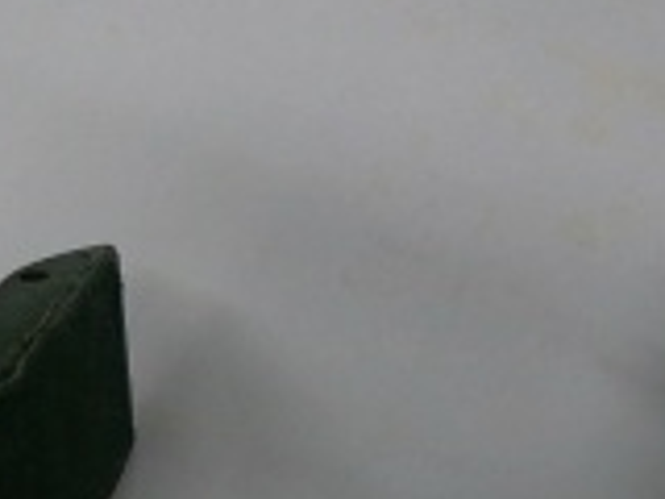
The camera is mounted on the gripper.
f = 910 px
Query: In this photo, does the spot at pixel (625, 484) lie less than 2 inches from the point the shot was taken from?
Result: No.
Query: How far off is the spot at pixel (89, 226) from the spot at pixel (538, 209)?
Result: 3 inches.
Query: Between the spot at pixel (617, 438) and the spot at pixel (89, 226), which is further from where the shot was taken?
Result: The spot at pixel (89, 226).
